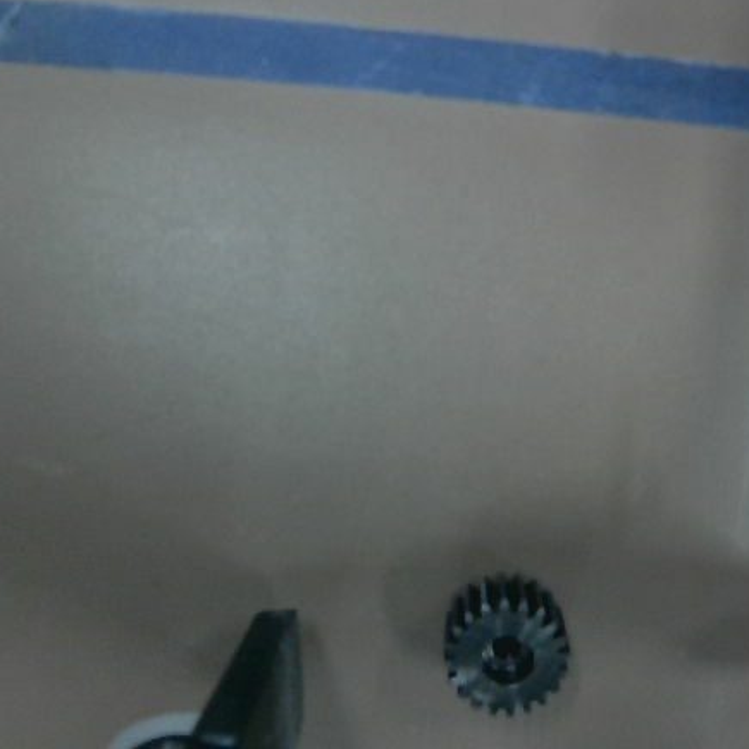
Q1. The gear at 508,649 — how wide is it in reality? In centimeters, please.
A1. 2.1 cm

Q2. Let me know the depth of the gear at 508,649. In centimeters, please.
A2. 14.0 cm

